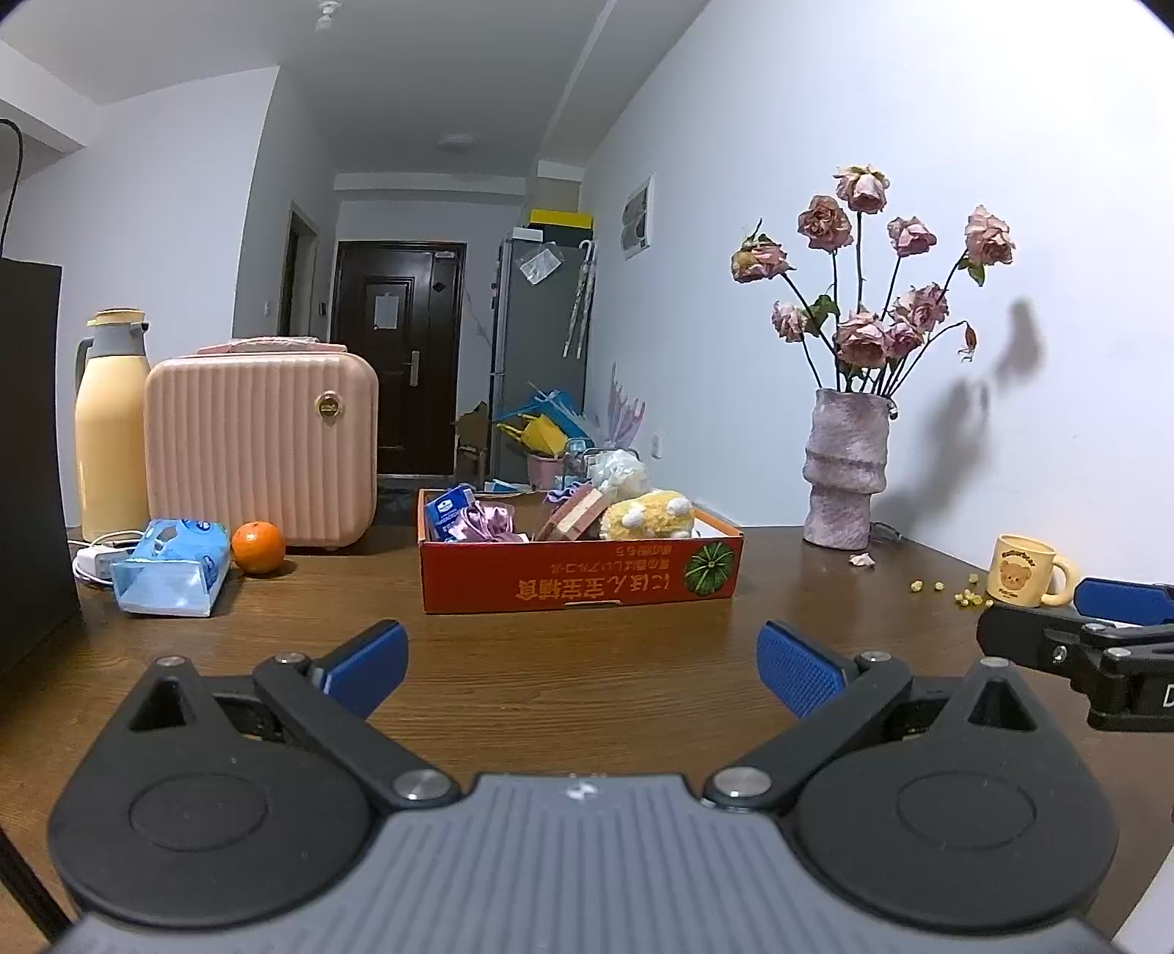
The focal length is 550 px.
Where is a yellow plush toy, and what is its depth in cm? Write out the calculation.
Pixel: (662, 511)
Endpoints: (603, 516), (693, 513)
Apparent size = sqrt((693 - 603)**2 + (516 - 513)**2) = 90 px
Real size ~ 9.3 cm
Depth = focal length * real size / apparent size = 550 * 9.3 / 90 = 56.8 cm
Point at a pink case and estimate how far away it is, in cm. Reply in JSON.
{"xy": [250, 435], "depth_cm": 55.2}
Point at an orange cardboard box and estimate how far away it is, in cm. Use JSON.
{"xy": [467, 577], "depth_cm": 48.6}
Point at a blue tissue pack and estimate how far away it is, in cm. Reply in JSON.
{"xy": [177, 568], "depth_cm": 39.0}
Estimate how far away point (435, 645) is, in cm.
43.3
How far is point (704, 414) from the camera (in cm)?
177.3
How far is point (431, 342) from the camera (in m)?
4.684
